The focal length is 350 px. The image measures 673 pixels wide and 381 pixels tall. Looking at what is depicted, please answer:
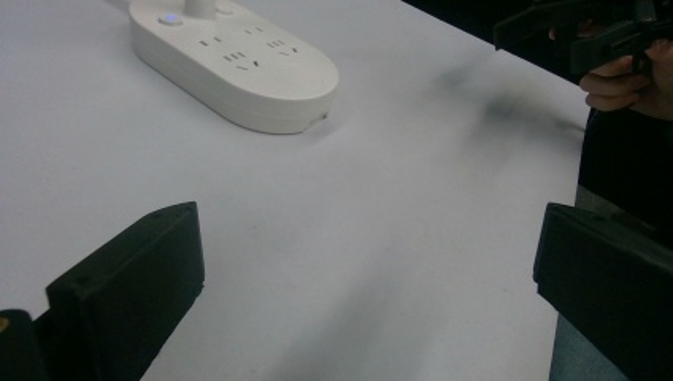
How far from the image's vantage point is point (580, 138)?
38.1cm

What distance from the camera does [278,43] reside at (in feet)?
0.905

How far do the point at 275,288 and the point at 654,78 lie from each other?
1.218 feet

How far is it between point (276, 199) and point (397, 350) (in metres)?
0.105

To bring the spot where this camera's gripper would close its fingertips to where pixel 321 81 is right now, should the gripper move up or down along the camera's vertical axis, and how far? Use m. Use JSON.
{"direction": "up", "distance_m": 0.087}

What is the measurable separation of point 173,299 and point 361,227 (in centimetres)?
14.3

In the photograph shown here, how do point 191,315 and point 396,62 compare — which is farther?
point 396,62

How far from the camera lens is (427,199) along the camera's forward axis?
24.3cm

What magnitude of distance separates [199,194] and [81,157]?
2.63 inches

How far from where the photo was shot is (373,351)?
0.160 meters

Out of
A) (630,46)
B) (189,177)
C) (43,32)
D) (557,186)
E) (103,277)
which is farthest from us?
(557,186)

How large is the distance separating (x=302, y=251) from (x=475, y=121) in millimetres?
243

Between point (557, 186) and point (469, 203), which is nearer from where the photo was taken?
point (469, 203)

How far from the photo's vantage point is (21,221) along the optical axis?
15.7 centimetres

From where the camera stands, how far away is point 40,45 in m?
0.244

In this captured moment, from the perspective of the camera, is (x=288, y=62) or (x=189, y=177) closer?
(x=189, y=177)

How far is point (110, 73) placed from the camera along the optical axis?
0.243 m

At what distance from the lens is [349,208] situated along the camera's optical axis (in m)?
0.217

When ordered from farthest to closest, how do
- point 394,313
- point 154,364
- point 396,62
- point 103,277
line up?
point 396,62
point 394,313
point 154,364
point 103,277

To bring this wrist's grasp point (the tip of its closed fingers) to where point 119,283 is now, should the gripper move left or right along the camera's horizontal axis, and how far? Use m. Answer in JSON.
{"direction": "left", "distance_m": 0.048}

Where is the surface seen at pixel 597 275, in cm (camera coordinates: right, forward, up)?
(4.9, 6.5, -1.6)

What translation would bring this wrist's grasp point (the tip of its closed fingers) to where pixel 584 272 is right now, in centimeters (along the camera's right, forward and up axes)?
(3.9, -4.7, -0.8)

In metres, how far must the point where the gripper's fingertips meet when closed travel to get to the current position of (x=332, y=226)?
0.092

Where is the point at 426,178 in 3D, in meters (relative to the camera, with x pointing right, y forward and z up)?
(0.067, 0.258, 0.009)

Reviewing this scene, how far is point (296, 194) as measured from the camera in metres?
0.213

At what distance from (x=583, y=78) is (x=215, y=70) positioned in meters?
0.325

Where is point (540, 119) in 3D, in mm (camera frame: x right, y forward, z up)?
(230, 386, 80)
